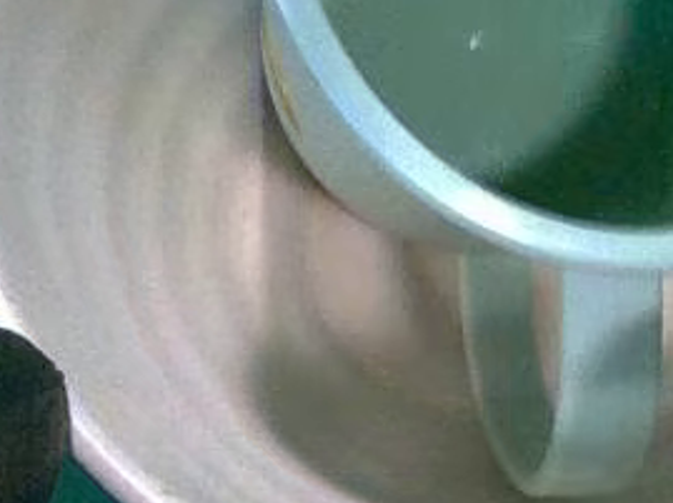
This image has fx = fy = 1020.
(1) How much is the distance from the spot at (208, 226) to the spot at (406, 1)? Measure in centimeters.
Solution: 4.8 cm.
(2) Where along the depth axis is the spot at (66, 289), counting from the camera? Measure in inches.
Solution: 5.1 in.
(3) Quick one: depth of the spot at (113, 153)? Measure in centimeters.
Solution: 15.0 cm.
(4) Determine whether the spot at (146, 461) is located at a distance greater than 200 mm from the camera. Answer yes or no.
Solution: No.
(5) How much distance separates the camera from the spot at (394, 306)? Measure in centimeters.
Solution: 17.3 cm.
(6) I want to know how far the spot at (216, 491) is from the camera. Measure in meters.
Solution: 0.116 m.
